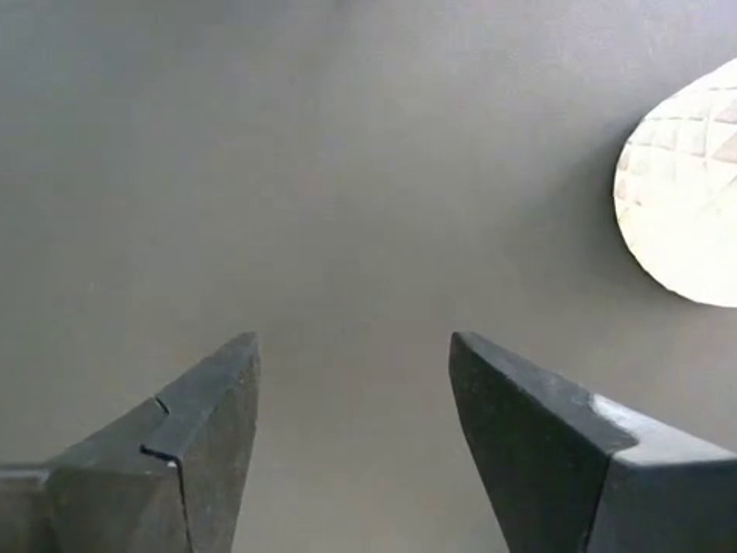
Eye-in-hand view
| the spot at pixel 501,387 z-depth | 85 millimetres |
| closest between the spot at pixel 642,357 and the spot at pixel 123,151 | the spot at pixel 123,151 |
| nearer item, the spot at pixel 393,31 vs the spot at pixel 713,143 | the spot at pixel 713,143 |
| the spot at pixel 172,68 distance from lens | 268 millimetres |
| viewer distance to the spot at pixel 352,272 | 277 millimetres |
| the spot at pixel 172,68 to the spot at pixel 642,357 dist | 313 millimetres |
